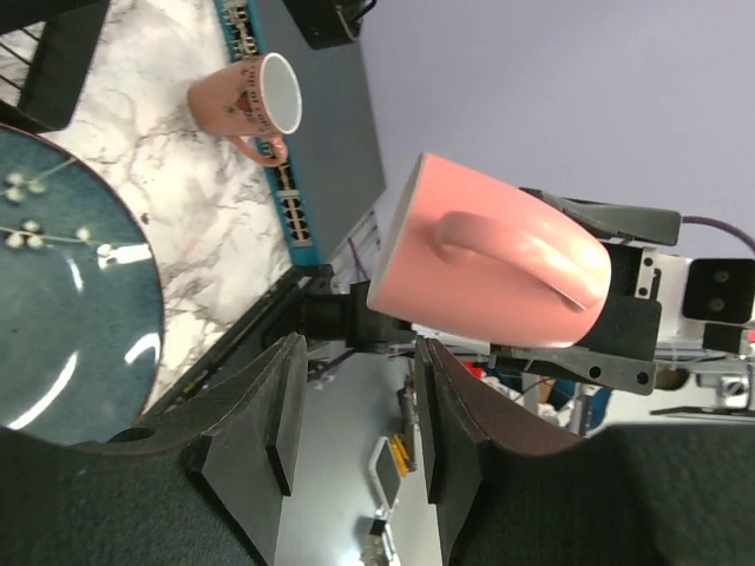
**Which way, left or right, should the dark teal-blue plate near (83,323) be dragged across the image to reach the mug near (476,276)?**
right

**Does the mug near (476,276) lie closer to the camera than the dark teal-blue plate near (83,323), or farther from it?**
closer

